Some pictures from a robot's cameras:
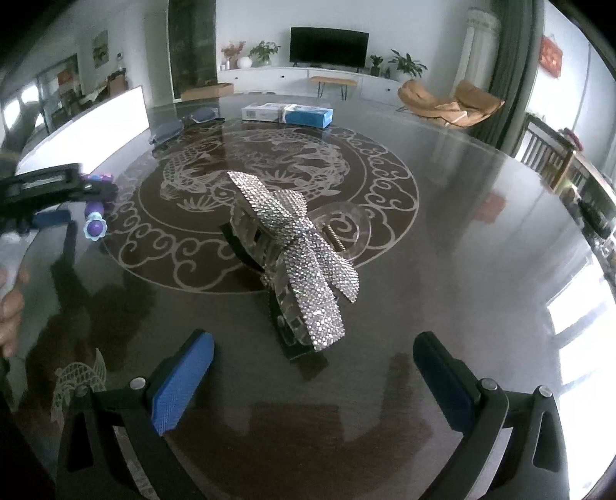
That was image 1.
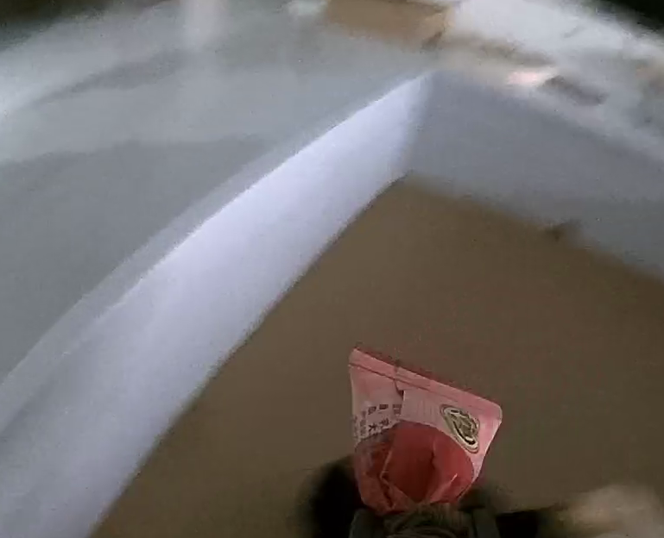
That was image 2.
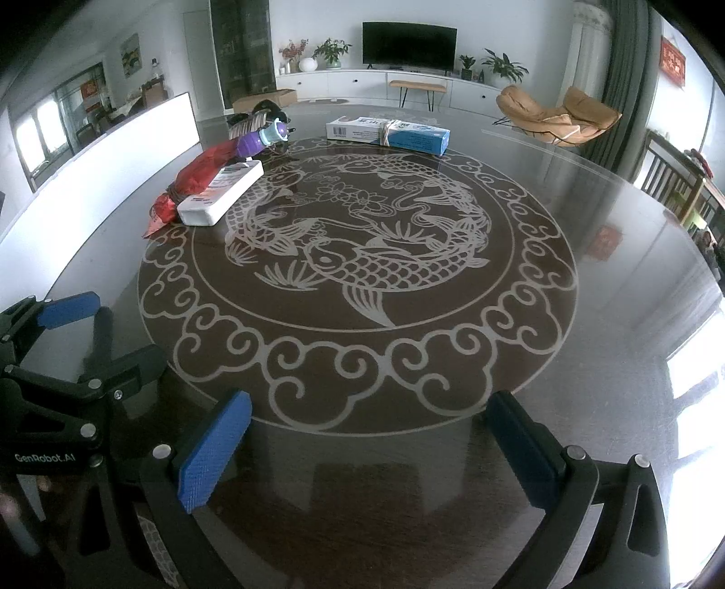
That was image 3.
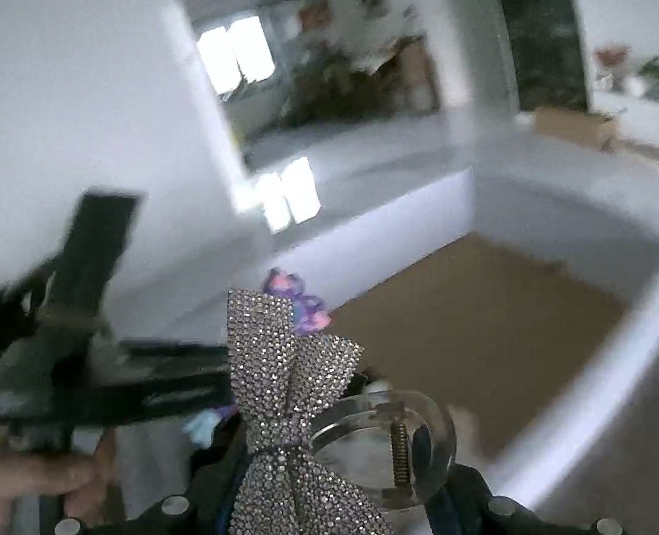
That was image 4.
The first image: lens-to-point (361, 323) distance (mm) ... 125
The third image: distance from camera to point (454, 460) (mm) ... 97
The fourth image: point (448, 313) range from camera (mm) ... 408
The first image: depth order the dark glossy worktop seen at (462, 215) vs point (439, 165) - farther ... point (439, 165)
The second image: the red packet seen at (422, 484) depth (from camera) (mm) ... 114
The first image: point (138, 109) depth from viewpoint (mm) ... 302
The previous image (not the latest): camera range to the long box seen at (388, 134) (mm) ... 260
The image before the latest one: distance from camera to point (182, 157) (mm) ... 317
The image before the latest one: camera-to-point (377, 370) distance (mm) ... 122
